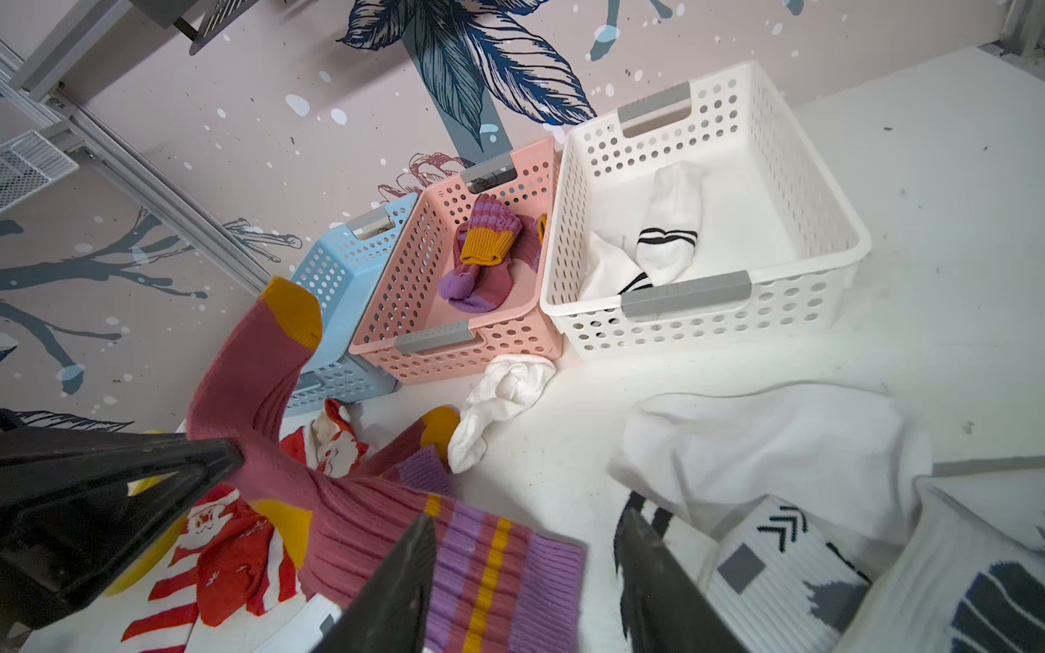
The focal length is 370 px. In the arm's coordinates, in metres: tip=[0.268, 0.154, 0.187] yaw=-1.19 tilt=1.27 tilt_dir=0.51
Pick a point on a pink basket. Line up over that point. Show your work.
Pink basket: at (415, 336)
Where the gripper would land: (638, 628)
Offset right in the picture ≈ -0.147 m
Offset up in the picture ≈ 0.196 m
Picture right, in the arm's axes = (cos(yaw), sin(yaw)) = (cos(-1.19), sin(-1.19)) = (0.372, -0.928)
Picture up, in the arm's axes = (-sin(yaw), cos(yaw)) = (0.928, 0.372)
Move = offset right · picture right + offset up · picture up = -0.147 · (0.372, -0.928) + 0.196 · (0.928, 0.372) = (0.127, 0.209) m
New position = tip + move = (0.268, 0.154) + (0.127, 0.209) = (0.395, 0.363) m
Distance to move = √(0.127² + 0.209²) = 0.245 m
Already lined up (within 0.02 m)? 0.245 ≥ 0.02, so no
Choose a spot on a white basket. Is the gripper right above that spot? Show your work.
White basket: at (785, 241)
Where the gripper would land: (638, 628)
Offset right in the picture ≈ 0.184 m
Offset up in the picture ≈ 0.253 m
Picture right, in the arm's axes = (cos(yaw), sin(yaw)) = (cos(-1.19), sin(-1.19)) = (0.372, -0.928)
Picture up, in the arm's axes = (-sin(yaw), cos(yaw)) = (0.928, 0.372)
Move = offset right · picture right + offset up · picture up = 0.184 · (0.372, -0.928) + 0.253 · (0.928, 0.372) = (0.303, -0.077) m
New position = tip + move = (0.268, 0.154) + (0.303, -0.077) = (0.571, 0.077) m
Distance to move = √(0.303² + (-0.077)²) = 0.313 m
Lined up (within 0.02 m)? 0.313 ≥ 0.02, so no
